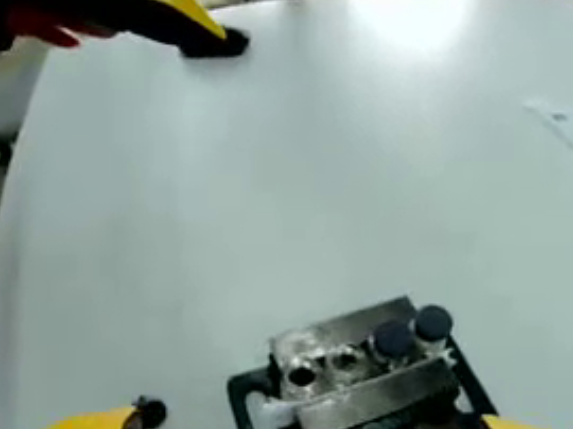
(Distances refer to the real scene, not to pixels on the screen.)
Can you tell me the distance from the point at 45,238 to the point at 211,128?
19.3 cm

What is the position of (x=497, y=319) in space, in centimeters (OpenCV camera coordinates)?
(13.9, 7.0, 26.8)

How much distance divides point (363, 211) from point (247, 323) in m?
0.13

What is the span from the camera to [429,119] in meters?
0.44

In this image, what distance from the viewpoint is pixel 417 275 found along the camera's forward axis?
0.30 m

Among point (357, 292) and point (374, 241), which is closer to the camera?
point (357, 292)

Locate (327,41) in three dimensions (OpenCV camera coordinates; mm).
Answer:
(56, -237, 583)

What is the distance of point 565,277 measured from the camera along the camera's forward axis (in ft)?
0.94

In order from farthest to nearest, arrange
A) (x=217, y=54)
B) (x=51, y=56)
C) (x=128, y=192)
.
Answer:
(x=51, y=56) → (x=217, y=54) → (x=128, y=192)

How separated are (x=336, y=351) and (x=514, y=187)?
251 millimetres

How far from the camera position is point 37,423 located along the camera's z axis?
0.734 ft

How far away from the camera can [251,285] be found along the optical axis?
29.9 cm

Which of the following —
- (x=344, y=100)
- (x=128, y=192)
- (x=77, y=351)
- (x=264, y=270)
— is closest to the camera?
(x=77, y=351)

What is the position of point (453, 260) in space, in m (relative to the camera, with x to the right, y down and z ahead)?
(0.119, 0.033, 0.307)

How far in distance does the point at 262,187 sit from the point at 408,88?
233 millimetres

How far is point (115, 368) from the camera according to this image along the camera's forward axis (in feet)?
0.83

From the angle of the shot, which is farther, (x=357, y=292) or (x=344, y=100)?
(x=344, y=100)

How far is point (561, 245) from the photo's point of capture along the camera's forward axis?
310 mm

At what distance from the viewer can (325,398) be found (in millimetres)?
195

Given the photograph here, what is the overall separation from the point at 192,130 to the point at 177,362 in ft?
0.82

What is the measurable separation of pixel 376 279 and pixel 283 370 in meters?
0.12

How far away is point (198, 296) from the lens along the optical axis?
0.29 metres

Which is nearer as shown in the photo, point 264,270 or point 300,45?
point 264,270
